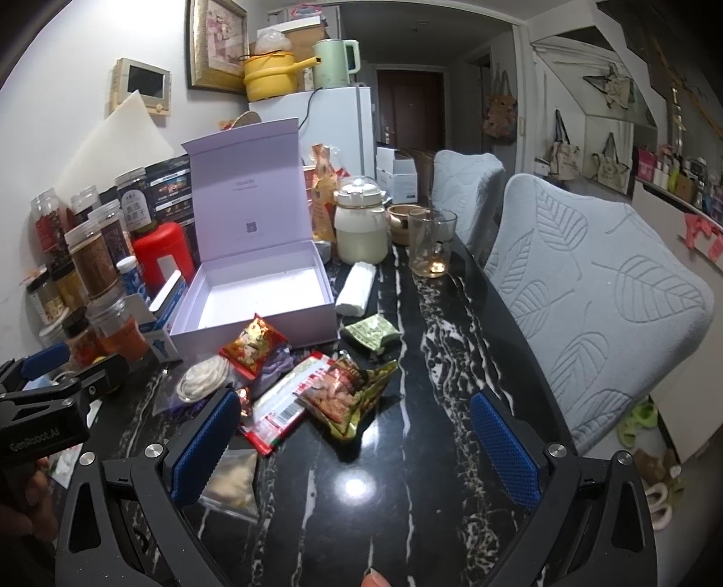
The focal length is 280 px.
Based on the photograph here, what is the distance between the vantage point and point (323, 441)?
24.6 centimetres

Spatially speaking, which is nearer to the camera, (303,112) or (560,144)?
(303,112)

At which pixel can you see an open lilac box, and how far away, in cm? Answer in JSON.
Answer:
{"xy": [256, 292], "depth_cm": 46.7}

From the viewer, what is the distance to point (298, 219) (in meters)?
0.491

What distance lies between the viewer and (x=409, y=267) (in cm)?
51.6

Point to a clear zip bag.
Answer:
(233,481)

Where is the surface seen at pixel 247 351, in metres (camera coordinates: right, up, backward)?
(-0.112, -0.046, -0.272)

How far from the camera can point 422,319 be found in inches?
15.29

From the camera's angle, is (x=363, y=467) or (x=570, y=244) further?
(x=570, y=244)

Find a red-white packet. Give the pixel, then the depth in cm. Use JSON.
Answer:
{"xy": [280, 409], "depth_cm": 26.6}

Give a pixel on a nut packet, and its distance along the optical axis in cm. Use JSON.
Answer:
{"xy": [338, 397], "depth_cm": 23.8}

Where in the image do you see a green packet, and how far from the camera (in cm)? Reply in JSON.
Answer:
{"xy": [371, 334], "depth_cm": 34.4}

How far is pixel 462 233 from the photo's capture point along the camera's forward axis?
663 millimetres

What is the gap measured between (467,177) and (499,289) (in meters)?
0.420

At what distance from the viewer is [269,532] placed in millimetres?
168

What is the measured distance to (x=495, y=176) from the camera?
51.7 centimetres

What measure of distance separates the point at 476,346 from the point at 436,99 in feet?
13.088

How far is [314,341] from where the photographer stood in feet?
1.166

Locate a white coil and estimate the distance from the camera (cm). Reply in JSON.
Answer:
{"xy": [201, 377], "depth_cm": 27.8}

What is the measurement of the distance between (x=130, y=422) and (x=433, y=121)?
13.707 feet

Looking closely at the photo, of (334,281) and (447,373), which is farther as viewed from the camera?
(334,281)

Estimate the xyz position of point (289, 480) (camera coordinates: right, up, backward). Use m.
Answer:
(-0.059, -0.155, -0.212)

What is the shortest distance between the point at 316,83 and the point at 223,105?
39.2 cm
